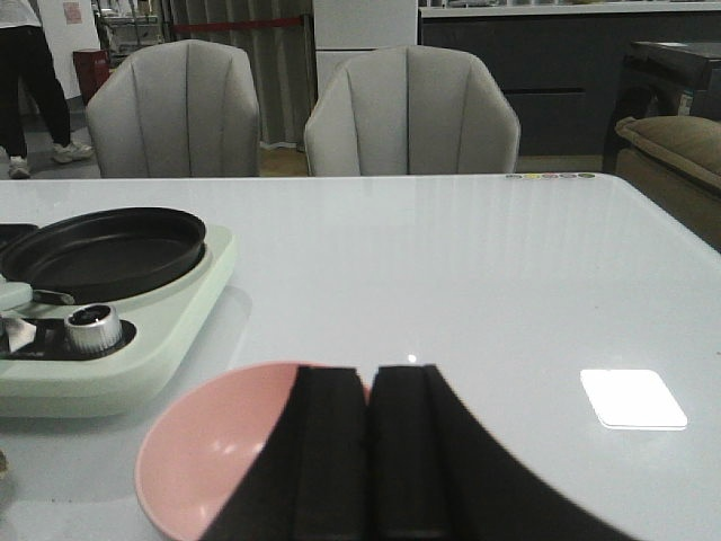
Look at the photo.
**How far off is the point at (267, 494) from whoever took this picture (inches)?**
2.9 inches

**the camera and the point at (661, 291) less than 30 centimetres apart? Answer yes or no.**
no

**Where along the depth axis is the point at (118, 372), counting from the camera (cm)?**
35.3 centimetres

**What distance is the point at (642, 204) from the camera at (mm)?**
761 millimetres

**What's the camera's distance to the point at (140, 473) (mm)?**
274 millimetres

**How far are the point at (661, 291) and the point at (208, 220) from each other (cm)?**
54.4 centimetres

